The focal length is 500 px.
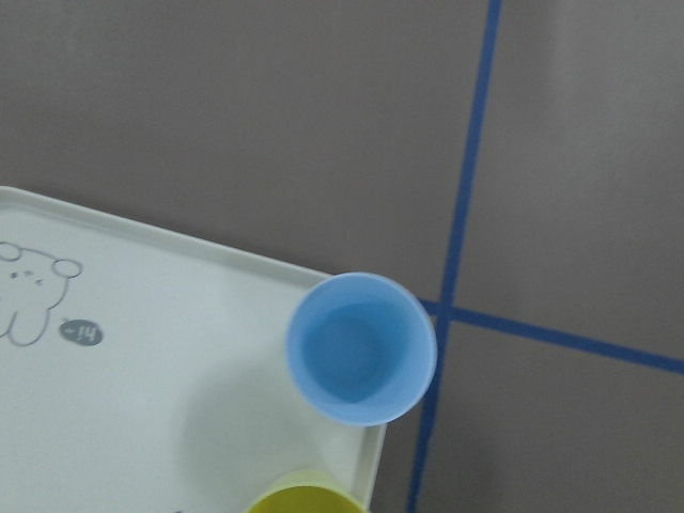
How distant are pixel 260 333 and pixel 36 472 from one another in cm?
15.3

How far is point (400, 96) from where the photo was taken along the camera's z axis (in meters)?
0.333

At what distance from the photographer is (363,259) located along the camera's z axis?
12.36 inches

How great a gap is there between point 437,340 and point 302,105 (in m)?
0.176

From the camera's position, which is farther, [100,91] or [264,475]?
[100,91]

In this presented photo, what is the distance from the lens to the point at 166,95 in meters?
0.331

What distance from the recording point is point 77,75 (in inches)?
13.12

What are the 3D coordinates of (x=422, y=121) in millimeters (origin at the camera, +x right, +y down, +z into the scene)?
(53, -92, 330)

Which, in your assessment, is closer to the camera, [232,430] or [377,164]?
[232,430]

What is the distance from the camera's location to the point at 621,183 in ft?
1.060

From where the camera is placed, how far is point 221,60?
0.336 m

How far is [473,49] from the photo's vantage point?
13.32 inches

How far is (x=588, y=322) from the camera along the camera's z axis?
1.015 ft

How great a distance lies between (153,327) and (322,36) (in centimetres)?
22.2

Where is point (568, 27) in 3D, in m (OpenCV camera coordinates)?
(0.155, -0.160, 0.341)

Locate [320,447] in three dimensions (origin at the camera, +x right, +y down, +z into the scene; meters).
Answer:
(-0.013, 0.111, 0.294)

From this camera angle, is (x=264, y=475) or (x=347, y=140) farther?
(x=347, y=140)

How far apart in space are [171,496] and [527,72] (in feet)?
1.149

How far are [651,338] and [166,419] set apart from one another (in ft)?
0.987

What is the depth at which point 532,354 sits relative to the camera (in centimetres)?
30.6

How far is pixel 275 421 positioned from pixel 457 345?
12.0 cm
